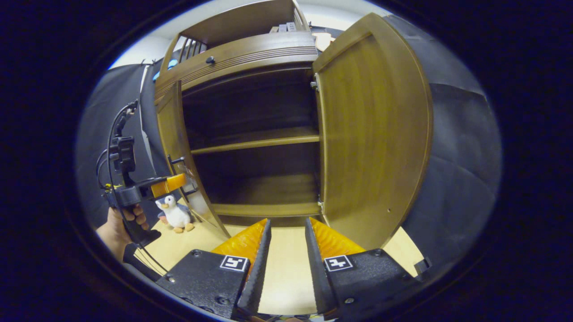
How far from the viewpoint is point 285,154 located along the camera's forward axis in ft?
2.294

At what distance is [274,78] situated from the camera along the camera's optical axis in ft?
1.225

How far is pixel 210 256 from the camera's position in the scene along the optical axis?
0.061 meters

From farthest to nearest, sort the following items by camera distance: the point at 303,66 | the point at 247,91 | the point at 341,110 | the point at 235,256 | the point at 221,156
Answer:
the point at 221,156 → the point at 247,91 → the point at 303,66 → the point at 341,110 → the point at 235,256

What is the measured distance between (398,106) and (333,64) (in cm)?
17.4

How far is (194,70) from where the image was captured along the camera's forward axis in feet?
0.878

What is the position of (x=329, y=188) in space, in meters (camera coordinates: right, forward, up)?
(0.113, 0.361, -0.071)

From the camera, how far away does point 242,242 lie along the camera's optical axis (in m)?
0.093

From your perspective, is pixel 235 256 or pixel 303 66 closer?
pixel 235 256

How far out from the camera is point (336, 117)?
24.8 centimetres

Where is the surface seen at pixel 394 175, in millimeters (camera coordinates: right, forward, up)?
(107, 114, -13)

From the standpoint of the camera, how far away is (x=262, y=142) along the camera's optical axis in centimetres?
36.4

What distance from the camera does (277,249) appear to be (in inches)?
16.92

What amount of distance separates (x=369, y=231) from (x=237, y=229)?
548 mm

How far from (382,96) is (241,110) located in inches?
23.23

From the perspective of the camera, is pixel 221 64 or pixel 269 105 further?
pixel 269 105

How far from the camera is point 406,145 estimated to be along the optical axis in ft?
0.299

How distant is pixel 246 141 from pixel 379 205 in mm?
367

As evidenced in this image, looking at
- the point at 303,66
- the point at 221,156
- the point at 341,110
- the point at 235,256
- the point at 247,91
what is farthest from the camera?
the point at 221,156

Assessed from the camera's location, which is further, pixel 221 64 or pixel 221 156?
pixel 221 156

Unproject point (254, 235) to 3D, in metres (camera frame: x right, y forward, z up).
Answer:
(-0.028, 0.107, -0.069)

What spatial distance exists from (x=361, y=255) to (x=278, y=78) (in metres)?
0.486

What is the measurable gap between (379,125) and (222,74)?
1.232ft
